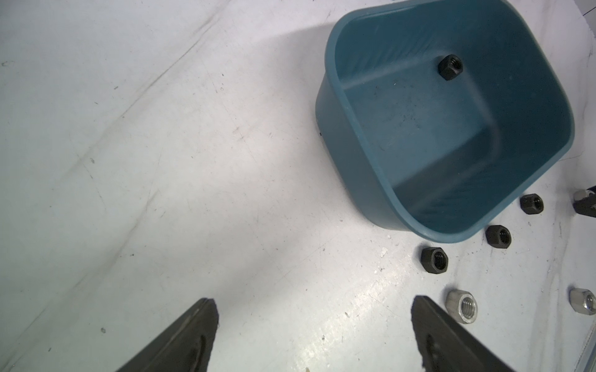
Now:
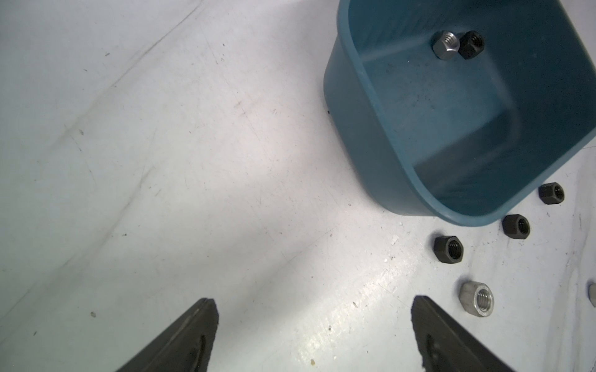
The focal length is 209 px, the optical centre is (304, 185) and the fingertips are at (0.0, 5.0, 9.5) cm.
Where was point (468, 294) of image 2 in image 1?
[453, 302]
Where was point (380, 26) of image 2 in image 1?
[367, 55]
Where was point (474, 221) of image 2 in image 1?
[450, 238]
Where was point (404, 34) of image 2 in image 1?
[390, 60]
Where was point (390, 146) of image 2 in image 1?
[373, 172]
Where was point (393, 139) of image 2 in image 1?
[375, 166]
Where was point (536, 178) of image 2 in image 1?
[512, 192]
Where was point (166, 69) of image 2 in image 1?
[170, 99]
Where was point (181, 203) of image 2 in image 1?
[184, 223]
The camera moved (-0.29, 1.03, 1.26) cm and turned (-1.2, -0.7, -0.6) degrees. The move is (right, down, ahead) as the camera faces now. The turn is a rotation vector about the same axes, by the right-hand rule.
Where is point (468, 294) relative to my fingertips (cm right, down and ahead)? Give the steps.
Match in image 1: (453, 302)
Lens distortion: small
Corrected for the turn = (453, 302) rotated by (1.2, 0.7, 0.6) degrees = (454, 299)
Disparity in x = 454 - 468 = -14 px
Pixels from centre = 454 - 304 = 150 px
Depth = (focal length × move right - pixels from centre × move ahead) / disparity = (209 × (-0.29) - 150 × 1.26) / (-14) = (-60.61 - 189) / (-14) = -249.61 / (-14) = 17.8 cm
Right of the camera ≈ 13.9 cm
Down from the camera ≈ 8.7 cm
From the fingertips = (right, down, depth) - fingertips = (13.9, 8.7, 17.8) - (0.0, 5.0, 9.5) = (13.9, 3.7, 8.3) cm
Would the fingertips close on that exact spot? no
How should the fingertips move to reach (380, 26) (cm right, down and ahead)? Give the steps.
Match in image 1: (367, 55)
Lens distortion: small
Corrected for the turn = (367, 55) rotated by (1.2, 0.7, 0.6) degrees = (372, 49)
Disparity in y = 49 - 26 = 23 px
Pixels from centre = 49 - 185 = -136 px
Depth = (focal length × move down - pixels from centre × move ahead) / disparity = (209 × 1.03 - (-136) × 1.26) / 23 = (215.27 - (-171.36)) / 23 = 386.63 / 23 = 16.8 cm
Right of the camera ≈ 6.0 cm
Down from the camera ≈ -12.0 cm
From the fingertips = (right, down, depth) - fingertips = (6.0, -12.0, 16.8) - (0.0, 5.0, 9.5) = (6.0, -17.0, 7.3) cm
Would the fingertips close on that exact spot? no
